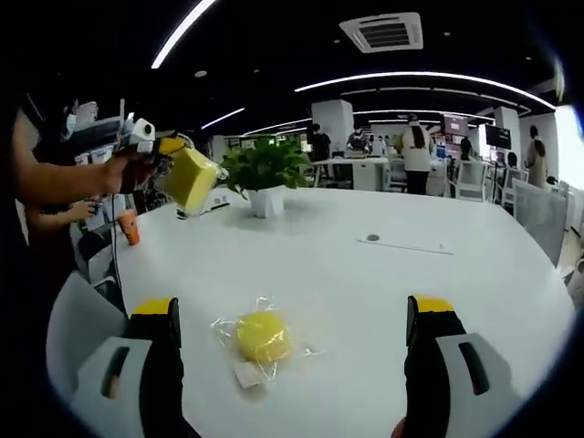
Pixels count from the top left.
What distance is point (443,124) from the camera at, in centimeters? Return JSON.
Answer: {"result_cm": 210}
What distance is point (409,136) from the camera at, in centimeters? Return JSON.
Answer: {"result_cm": 206}
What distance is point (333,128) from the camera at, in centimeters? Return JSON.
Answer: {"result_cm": 503}
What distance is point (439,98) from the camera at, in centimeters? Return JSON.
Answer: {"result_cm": 360}
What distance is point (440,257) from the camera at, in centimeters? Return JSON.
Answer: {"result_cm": 37}
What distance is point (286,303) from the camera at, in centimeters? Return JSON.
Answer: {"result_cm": 34}
